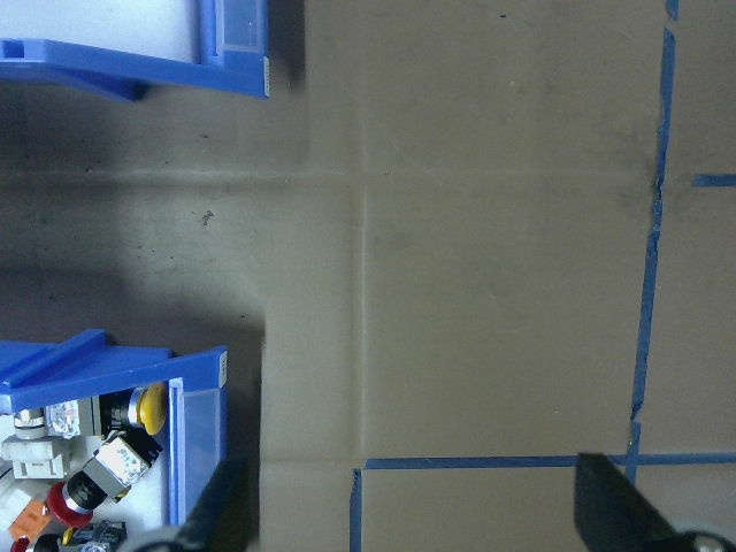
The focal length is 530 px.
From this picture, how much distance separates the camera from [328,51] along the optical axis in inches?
15.63

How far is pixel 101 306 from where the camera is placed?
42.2 centimetres

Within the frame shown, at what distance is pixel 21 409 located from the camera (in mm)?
302

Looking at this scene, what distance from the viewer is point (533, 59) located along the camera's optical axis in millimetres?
403

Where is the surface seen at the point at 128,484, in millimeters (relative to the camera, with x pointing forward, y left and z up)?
(397, 183, -157)

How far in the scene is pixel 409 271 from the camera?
16.79 inches

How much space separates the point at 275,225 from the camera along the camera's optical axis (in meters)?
0.417

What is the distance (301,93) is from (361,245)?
0.124 meters

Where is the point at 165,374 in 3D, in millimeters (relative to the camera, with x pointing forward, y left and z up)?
(361, 141, -67)

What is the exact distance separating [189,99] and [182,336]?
184mm

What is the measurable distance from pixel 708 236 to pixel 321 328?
32.3 cm

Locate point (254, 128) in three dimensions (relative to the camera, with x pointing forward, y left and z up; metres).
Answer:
(0.404, 0.090, 0.112)

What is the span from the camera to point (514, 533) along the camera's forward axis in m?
0.467

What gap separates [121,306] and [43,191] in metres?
0.105

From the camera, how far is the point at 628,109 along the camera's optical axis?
1.349ft

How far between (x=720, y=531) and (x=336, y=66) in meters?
0.520

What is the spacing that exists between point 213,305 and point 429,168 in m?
0.203

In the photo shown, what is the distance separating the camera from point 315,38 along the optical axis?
15.57 inches
